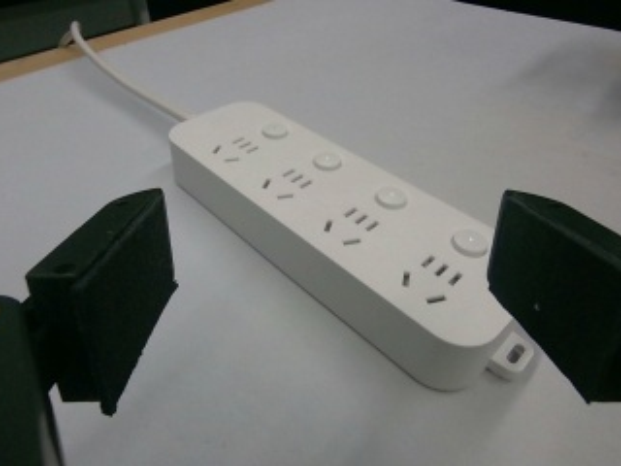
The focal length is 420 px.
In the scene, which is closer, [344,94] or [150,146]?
[150,146]

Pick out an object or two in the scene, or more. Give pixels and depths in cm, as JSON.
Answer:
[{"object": "strip", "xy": [346, 233], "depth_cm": 18.7}]

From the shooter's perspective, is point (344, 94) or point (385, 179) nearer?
point (385, 179)

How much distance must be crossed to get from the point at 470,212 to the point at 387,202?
2.94 inches

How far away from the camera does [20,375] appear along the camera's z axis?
55mm

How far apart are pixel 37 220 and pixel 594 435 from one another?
0.917ft

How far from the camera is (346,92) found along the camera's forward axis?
363 mm

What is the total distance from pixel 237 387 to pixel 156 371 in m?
0.034

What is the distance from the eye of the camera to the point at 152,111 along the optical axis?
0.328 metres

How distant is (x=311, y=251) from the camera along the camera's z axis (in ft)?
0.602

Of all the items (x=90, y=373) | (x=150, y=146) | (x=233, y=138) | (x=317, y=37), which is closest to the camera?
(x=90, y=373)

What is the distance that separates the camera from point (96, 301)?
2.81 inches

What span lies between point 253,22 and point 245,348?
1.443 ft

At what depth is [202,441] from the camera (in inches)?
5.86

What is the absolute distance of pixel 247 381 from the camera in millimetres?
166

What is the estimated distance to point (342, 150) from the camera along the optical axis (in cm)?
23.7

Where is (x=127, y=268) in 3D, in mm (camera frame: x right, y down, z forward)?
(-36, 7, 82)

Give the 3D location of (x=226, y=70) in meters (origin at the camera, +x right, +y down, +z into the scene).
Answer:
(-0.079, -0.151, 0.390)
